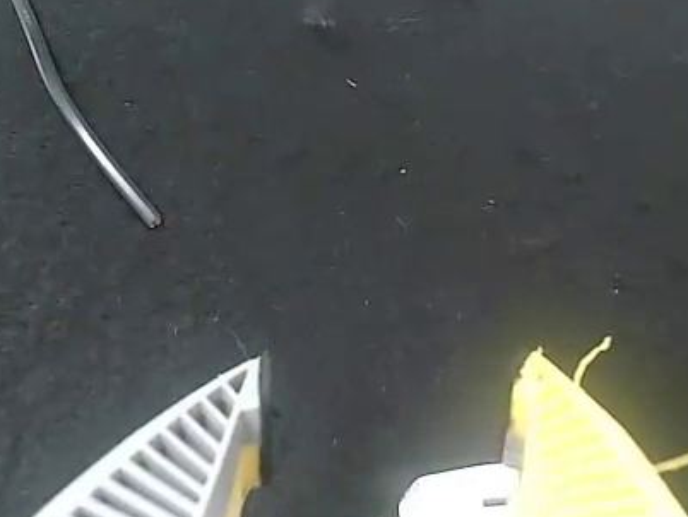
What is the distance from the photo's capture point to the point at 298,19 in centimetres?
27.9

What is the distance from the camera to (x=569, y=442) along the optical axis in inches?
4.18

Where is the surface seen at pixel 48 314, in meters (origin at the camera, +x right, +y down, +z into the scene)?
(-0.077, 0.015, 0.204)

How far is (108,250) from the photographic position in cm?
21.7

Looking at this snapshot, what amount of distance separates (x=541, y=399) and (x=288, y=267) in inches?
4.40

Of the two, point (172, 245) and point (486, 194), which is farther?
point (486, 194)

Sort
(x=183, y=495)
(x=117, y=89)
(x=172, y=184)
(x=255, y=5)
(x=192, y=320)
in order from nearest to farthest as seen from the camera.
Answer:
(x=183, y=495), (x=192, y=320), (x=172, y=184), (x=117, y=89), (x=255, y=5)

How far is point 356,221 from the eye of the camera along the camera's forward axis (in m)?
0.229

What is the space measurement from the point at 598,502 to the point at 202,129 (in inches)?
7.22

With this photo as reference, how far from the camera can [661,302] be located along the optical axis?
225 millimetres

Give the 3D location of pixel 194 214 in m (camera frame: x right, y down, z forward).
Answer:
(-0.043, -0.013, 0.226)

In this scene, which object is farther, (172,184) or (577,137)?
(577,137)

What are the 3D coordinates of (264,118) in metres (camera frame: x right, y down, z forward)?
(-0.026, -0.045, 0.250)

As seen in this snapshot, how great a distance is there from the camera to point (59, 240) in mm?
218

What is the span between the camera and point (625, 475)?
0.099m

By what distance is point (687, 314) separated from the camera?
0.735 feet

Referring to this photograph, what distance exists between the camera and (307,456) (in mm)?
187

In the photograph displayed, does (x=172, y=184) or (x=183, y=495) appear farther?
(x=172, y=184)

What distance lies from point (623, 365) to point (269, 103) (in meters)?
0.135

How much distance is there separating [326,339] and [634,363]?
0.085 m

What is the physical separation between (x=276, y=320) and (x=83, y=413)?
0.174 ft

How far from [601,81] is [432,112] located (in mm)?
66

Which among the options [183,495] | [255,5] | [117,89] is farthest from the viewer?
[255,5]
